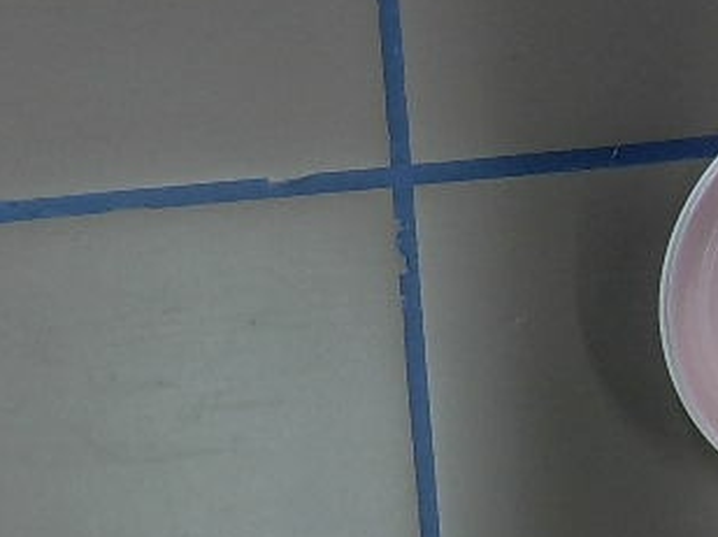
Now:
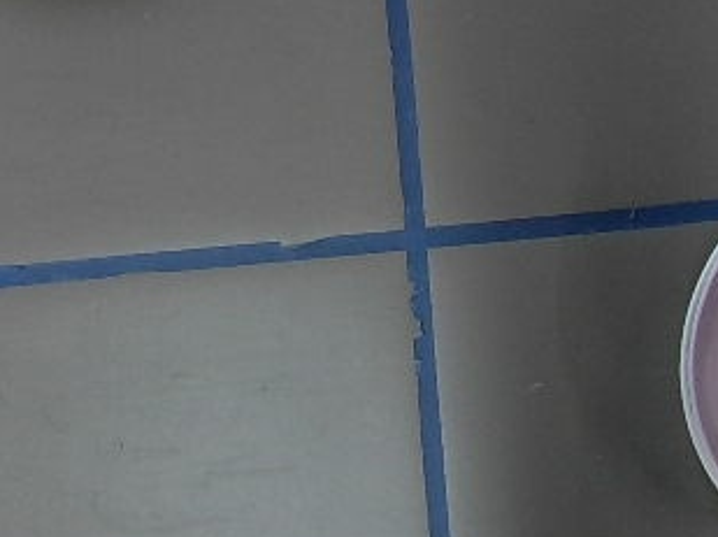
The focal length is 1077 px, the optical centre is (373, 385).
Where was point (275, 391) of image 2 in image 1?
[263, 325]
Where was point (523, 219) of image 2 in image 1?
[508, 156]
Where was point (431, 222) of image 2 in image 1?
[416, 159]
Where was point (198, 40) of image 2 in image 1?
out of view
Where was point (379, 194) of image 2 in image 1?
[365, 131]
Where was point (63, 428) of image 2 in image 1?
[57, 361]
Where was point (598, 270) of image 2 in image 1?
[580, 207]
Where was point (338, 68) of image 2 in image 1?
[324, 3]
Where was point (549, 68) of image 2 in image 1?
[534, 4]
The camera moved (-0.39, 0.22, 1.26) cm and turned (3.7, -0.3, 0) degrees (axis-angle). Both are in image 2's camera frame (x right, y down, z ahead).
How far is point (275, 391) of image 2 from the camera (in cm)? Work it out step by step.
Same point in image 1: (263, 325)
Lens distortion: small
Without the rotation = (263, 325) rotated by (-3.7, 0.3, 0) degrees = (269, 395)
Shift in x = 269 − 275 = -6 px, too small to triangulate
Depth ≈ 52.2 cm
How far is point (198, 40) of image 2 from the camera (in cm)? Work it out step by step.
Same point in image 1: out of view, so can't triangulate
Depth ≈ 50.3 cm
